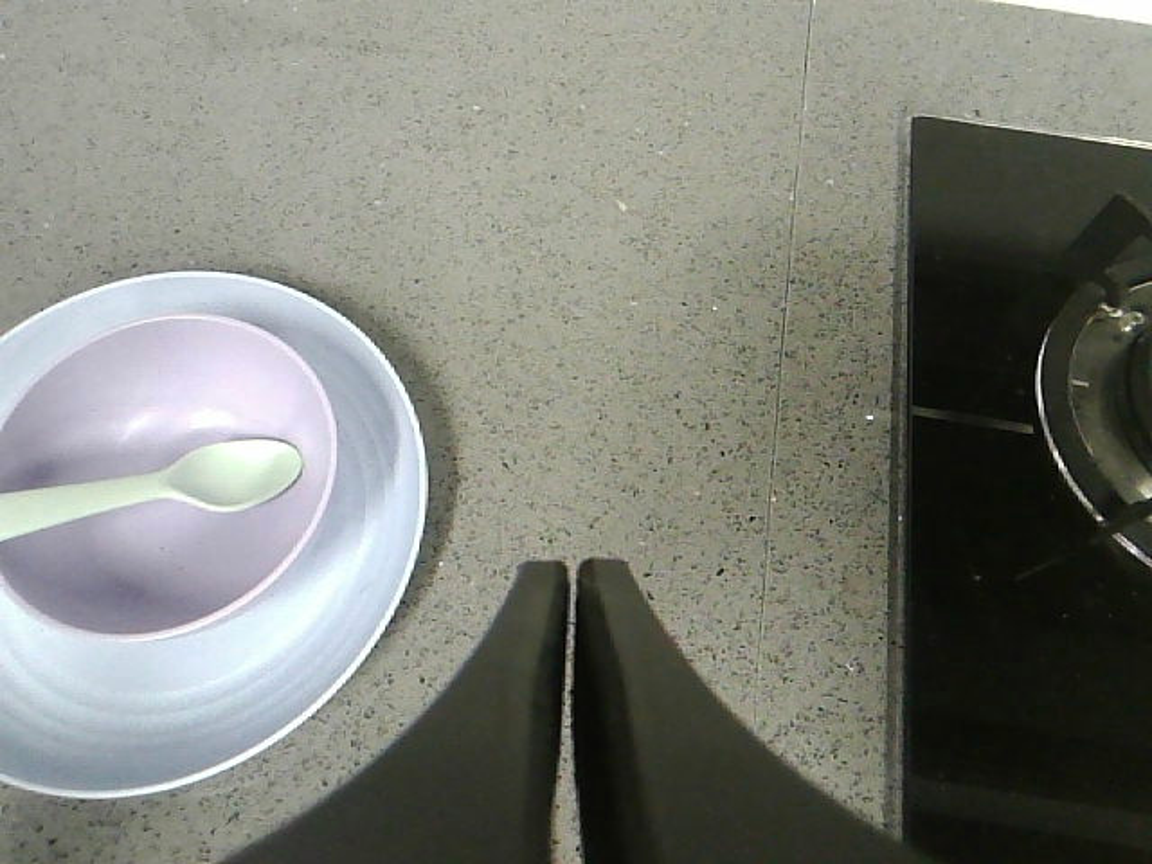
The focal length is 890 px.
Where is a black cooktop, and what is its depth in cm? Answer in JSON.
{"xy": [1030, 670], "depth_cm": 37.0}
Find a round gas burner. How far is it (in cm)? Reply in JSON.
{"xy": [1093, 373], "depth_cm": 42.5}
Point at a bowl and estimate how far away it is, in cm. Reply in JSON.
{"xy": [157, 387], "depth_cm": 39.6}
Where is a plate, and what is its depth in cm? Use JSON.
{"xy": [105, 719], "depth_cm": 34.3}
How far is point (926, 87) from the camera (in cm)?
52.5
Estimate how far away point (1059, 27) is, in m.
0.553
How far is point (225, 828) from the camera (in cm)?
33.6
